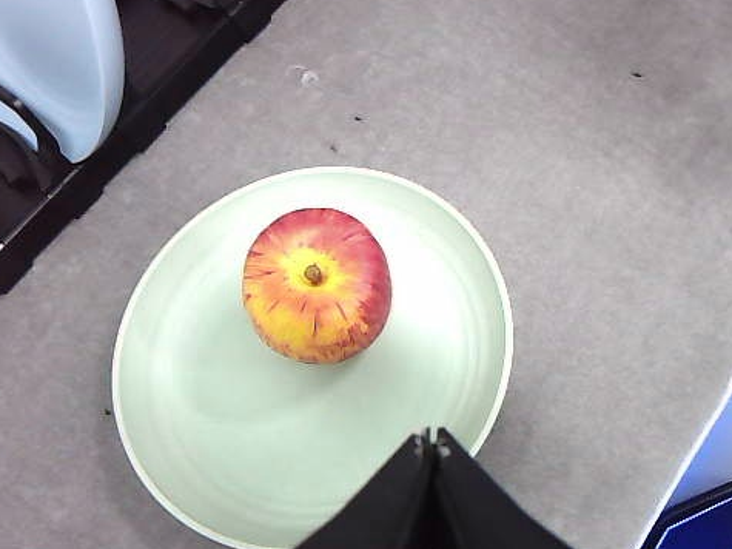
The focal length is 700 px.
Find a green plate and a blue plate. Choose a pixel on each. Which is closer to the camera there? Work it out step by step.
Green plate: at (265, 441), depth ≈ 34.7 cm
Blue plate: at (26, 33), depth ≈ 39.1 cm
Compare the depths: 34.7 < 39.1
Closer to the camera: green plate
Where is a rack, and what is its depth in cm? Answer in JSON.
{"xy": [40, 144], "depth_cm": 38.9}
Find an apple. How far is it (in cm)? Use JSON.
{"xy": [315, 286], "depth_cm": 31.0}
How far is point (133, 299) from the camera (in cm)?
36.1
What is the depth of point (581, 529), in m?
0.318
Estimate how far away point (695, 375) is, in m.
0.336
